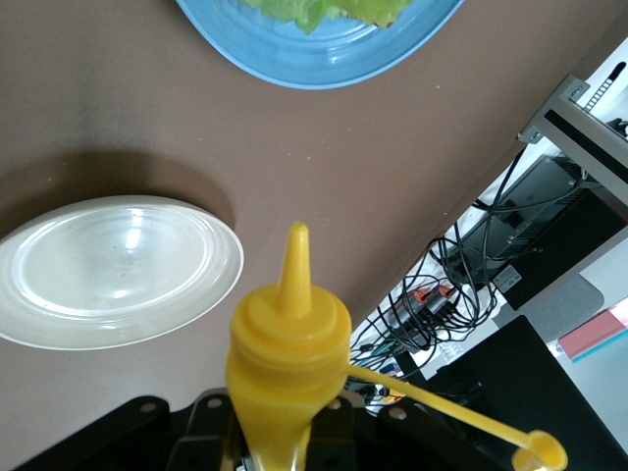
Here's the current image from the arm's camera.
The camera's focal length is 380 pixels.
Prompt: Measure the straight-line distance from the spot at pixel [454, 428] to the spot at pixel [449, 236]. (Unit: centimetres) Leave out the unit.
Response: 54.2

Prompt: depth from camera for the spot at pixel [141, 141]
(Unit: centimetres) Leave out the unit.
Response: 25.3

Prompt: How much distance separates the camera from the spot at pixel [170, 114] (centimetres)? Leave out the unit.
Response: 24.8

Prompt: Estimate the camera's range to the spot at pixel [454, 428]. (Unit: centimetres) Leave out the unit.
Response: 10.3

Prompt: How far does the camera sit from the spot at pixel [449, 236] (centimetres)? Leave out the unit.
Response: 61.3

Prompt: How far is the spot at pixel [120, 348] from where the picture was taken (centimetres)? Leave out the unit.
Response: 44.0

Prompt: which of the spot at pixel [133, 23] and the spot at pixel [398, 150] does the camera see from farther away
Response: spot at pixel [398, 150]

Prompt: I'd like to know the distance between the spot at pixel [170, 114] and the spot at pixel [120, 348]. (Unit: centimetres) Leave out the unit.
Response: 31.4

